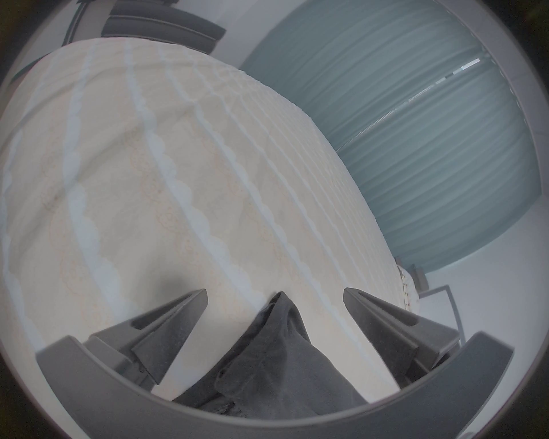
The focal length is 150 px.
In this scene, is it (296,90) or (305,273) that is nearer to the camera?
(305,273)

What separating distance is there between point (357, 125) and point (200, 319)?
1605 millimetres

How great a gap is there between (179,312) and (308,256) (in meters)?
0.168

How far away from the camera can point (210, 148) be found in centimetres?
15.5

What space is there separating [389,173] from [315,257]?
1465 mm

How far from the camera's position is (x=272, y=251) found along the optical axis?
15.6cm

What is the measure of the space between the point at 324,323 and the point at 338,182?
49.8cm

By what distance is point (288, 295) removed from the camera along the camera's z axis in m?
0.145

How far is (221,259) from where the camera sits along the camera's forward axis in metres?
0.115

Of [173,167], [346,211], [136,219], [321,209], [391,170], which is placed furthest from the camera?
[391,170]

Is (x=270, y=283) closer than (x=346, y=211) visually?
Yes

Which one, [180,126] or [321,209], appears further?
[321,209]

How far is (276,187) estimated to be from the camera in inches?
8.46

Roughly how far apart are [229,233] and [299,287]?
101mm

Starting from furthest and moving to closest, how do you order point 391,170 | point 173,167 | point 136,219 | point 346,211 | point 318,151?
point 391,170 > point 318,151 > point 346,211 > point 173,167 > point 136,219

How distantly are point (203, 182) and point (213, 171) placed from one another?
0.021 m

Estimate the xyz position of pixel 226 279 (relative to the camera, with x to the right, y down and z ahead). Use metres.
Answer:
(-0.038, 0.048, 0.110)

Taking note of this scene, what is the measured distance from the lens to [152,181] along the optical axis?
9.7cm

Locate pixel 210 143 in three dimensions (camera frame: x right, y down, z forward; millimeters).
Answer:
(-76, -90, 156)

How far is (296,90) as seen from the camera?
122.1 centimetres

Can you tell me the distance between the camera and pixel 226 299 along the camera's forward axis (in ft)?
0.336

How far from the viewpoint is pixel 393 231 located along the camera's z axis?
51.54 inches

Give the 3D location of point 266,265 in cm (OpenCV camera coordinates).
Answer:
(-0.8, 4.6, 14.4)
